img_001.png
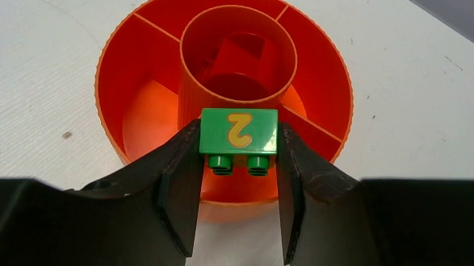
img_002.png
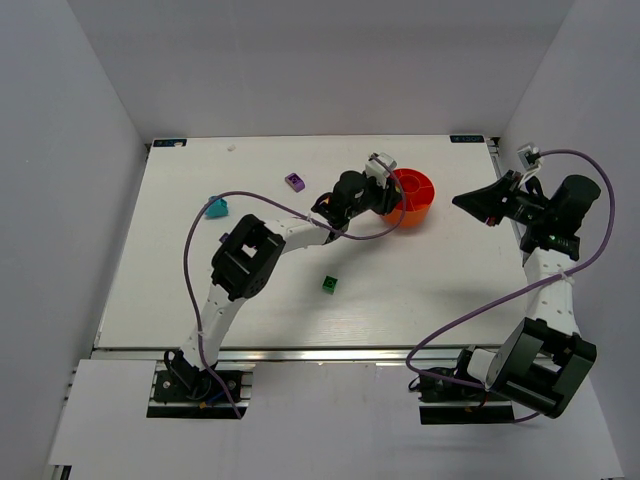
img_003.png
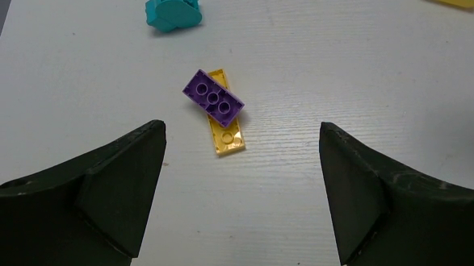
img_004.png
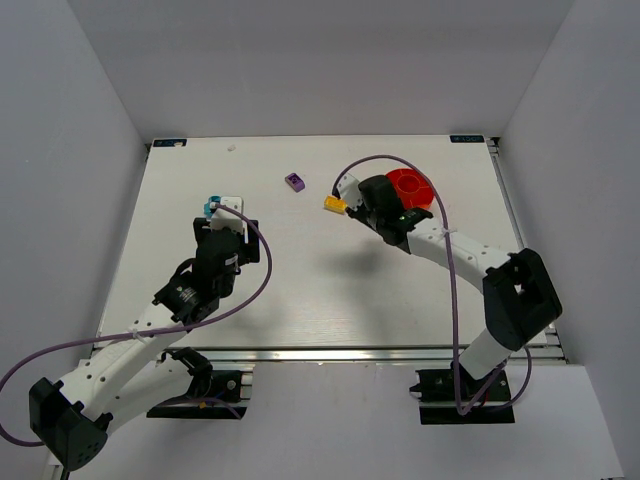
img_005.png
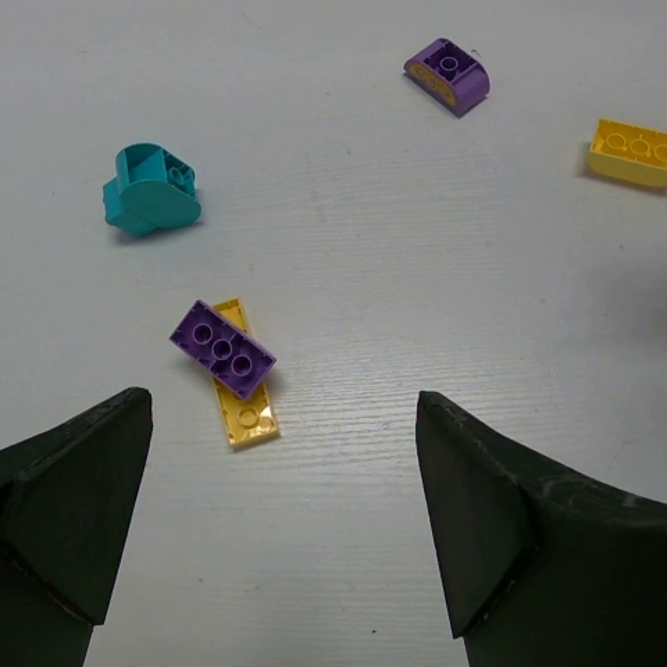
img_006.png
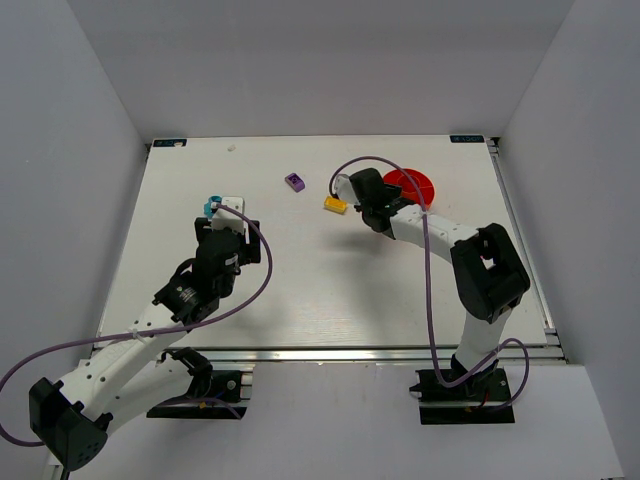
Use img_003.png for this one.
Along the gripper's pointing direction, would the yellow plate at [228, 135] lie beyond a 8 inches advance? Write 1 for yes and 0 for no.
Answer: 0
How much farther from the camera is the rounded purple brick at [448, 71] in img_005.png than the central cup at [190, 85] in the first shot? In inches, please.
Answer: 10.1
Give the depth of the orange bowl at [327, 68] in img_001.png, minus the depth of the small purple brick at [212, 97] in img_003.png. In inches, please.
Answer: -4.9
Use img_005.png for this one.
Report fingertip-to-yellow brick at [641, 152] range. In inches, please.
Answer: 14.5
